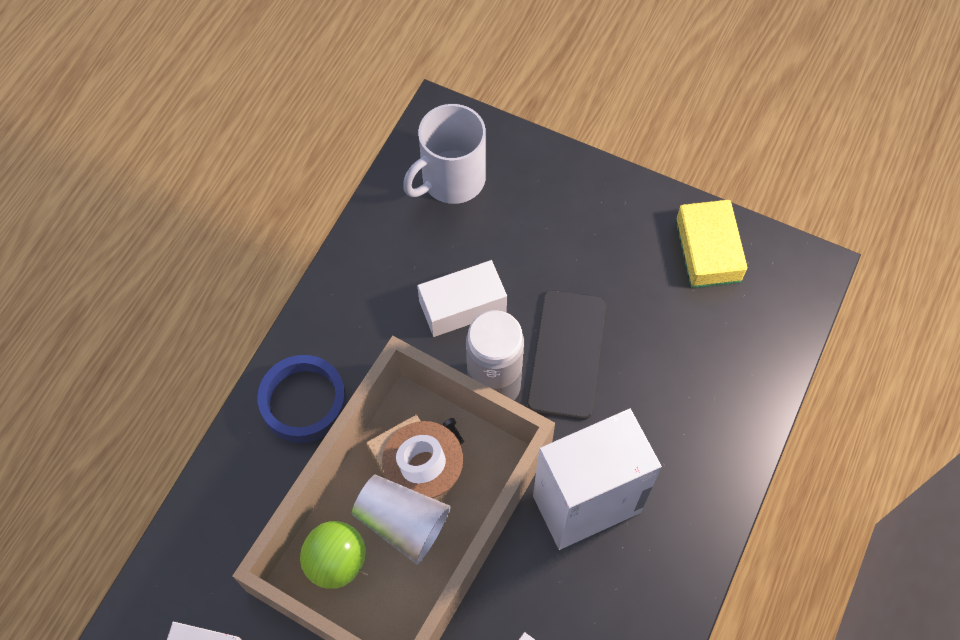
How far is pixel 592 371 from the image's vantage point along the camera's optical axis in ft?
4.277

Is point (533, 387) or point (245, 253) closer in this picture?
point (533, 387)

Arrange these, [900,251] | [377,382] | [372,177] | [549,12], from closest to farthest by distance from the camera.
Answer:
[377,382]
[372,177]
[900,251]
[549,12]

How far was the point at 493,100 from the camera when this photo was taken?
96.93 inches

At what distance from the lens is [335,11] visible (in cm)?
256.4

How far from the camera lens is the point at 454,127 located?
138.8cm

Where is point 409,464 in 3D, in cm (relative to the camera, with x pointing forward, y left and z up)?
(122.8, 7.5, -15.3)

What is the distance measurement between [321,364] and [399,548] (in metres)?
0.239

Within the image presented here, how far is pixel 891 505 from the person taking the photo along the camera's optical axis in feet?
6.853

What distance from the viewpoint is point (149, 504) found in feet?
6.876

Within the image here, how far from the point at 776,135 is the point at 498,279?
4.283 ft

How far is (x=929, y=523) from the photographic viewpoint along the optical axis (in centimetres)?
170.1

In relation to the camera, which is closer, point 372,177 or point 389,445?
point 389,445

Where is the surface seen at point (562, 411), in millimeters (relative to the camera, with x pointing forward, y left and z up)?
(1284, -92, -102)

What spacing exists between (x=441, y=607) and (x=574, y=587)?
159 millimetres

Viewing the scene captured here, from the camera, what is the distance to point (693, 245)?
4.390ft

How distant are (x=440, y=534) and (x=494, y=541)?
59 millimetres
